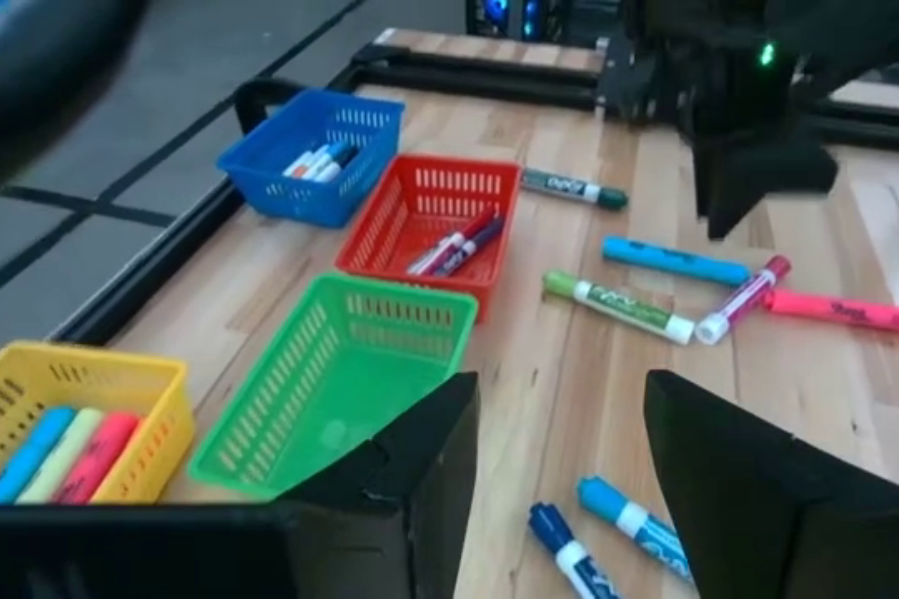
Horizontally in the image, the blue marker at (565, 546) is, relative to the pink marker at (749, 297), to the left.
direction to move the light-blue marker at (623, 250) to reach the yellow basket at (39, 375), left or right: left
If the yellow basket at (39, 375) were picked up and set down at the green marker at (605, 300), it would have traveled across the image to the right.
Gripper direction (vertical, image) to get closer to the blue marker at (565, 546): down.
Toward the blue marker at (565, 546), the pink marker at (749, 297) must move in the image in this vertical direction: down.
